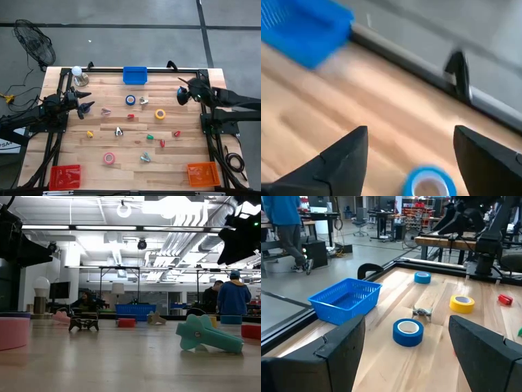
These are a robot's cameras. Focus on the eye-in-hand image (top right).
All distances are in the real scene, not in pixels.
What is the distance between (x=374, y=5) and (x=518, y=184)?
77.14 inches

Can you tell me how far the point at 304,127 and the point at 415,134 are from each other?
0.15 meters

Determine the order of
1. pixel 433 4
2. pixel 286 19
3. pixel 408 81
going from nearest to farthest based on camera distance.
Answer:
pixel 408 81, pixel 286 19, pixel 433 4

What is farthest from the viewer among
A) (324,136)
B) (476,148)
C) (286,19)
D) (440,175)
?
(286,19)

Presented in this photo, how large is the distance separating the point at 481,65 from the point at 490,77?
0.11 metres

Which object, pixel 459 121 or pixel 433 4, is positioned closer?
pixel 459 121

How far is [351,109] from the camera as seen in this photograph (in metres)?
0.32

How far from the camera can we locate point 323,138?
0.29m

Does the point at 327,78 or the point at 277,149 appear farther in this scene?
the point at 327,78

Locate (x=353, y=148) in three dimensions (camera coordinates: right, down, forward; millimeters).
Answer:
(-14, 18, 80)

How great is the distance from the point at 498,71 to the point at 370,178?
59.55 inches

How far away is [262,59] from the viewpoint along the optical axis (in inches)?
13.79

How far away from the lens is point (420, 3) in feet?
6.35

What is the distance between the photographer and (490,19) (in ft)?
6.27

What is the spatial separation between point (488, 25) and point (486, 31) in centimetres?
10.7

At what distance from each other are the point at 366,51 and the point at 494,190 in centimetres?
34.3

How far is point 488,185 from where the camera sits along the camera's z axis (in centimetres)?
7.5

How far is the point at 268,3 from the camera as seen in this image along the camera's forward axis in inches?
14.33

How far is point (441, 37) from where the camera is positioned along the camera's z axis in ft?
5.59

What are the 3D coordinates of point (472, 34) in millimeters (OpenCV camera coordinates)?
(650, -506, 1753)

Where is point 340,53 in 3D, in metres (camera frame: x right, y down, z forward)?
(-0.086, -0.075, 0.376)

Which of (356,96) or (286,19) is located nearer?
(356,96)

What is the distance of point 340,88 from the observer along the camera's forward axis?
1.109 feet
